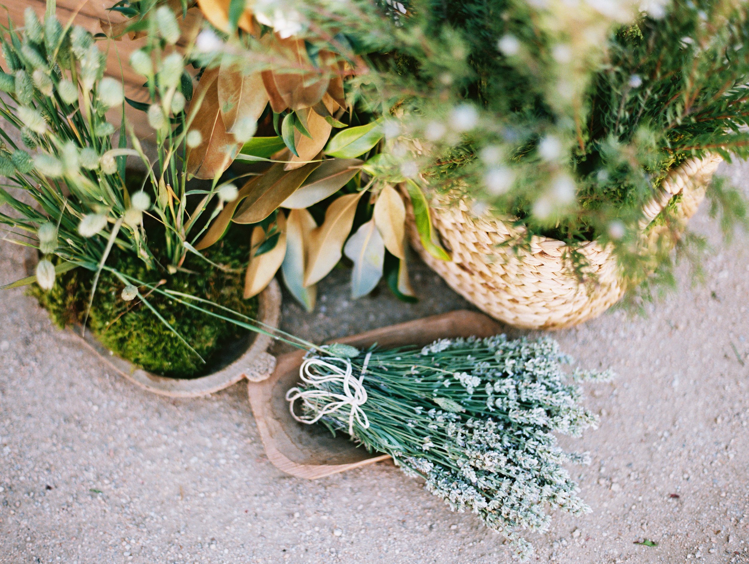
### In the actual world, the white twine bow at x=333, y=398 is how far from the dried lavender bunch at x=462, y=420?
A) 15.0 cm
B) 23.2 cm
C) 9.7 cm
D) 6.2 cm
A

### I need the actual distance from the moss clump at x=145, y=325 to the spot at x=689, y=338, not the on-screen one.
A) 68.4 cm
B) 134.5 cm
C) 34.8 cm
A

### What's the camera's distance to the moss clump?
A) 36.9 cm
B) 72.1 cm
B

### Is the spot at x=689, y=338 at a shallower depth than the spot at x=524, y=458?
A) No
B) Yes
A

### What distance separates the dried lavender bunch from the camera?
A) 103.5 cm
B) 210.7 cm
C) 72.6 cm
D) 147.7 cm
C

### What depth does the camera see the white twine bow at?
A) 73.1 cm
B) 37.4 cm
A

